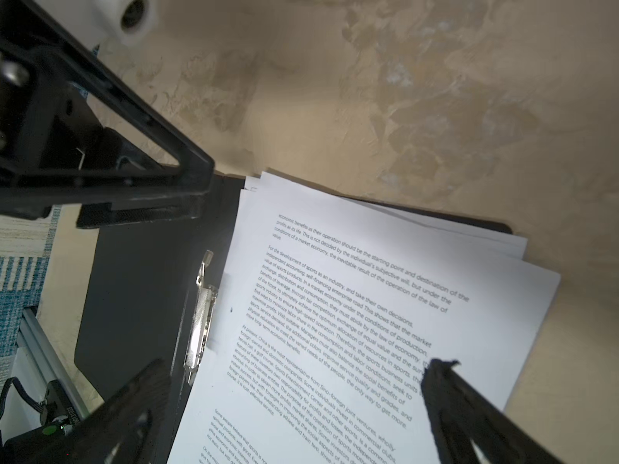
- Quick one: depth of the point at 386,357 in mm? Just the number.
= 181
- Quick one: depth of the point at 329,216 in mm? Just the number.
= 210
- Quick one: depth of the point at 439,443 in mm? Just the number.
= 87
